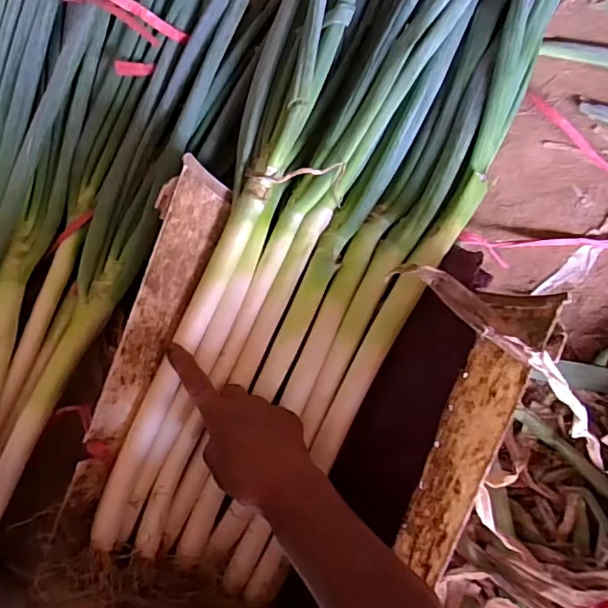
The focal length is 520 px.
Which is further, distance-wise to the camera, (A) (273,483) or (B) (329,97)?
(B) (329,97)

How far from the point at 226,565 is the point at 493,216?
1.469 feet

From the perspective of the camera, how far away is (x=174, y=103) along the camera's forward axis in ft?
1.76

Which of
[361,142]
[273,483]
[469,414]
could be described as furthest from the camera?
[361,142]

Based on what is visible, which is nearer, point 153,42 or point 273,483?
point 273,483

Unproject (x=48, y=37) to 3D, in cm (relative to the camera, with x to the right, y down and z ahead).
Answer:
(-26.7, -27.8, 50.8)

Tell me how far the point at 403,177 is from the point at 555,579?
37.7 cm

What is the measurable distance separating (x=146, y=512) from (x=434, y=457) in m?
0.25

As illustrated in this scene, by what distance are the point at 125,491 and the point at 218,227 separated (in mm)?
248

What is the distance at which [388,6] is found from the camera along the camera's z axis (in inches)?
22.65

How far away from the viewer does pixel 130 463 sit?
0.46 metres

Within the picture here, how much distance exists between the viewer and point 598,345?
56.1cm

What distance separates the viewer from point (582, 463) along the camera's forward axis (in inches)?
20.28

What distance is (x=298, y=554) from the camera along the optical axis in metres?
0.37

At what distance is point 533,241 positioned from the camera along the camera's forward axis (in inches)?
22.96

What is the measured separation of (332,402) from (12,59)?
46.9 centimetres

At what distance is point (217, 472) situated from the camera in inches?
17.28

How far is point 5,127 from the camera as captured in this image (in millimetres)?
488

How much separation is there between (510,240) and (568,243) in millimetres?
64

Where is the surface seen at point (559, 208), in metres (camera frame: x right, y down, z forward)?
(0.290, -0.110, 0.597)

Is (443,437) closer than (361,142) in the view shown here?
Yes

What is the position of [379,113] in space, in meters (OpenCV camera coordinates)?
(0.075, -0.193, 0.511)

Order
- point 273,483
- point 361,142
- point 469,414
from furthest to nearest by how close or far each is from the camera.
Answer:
1. point 361,142
2. point 469,414
3. point 273,483
